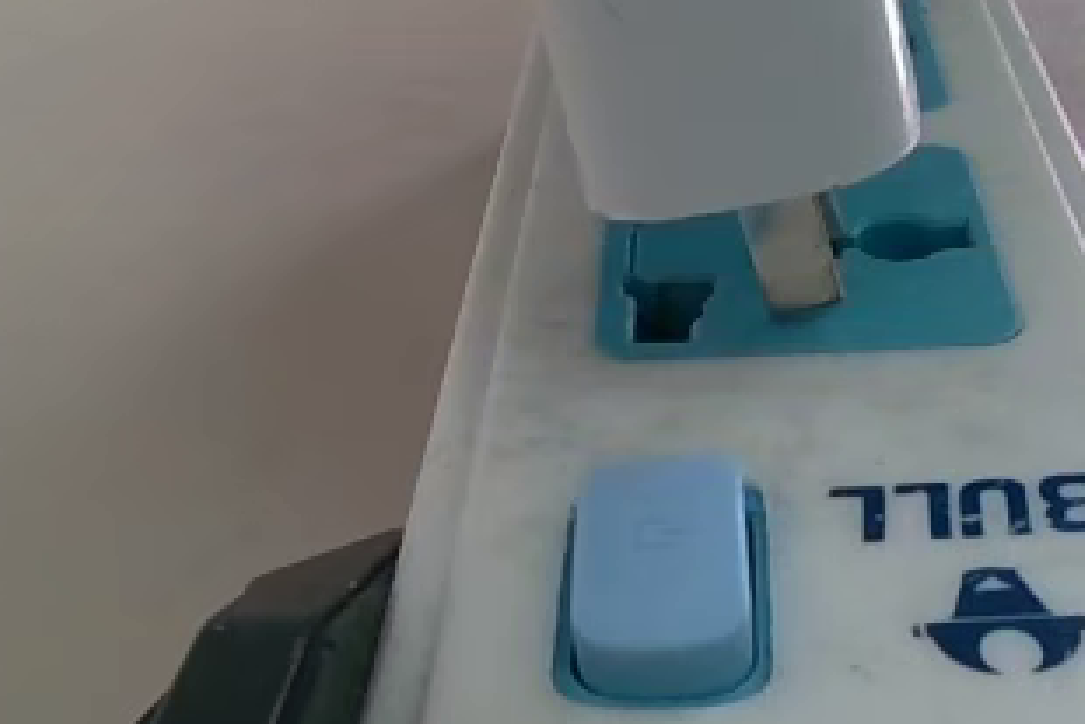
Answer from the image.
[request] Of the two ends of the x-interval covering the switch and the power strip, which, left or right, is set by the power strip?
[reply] right
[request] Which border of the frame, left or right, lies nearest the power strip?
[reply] right
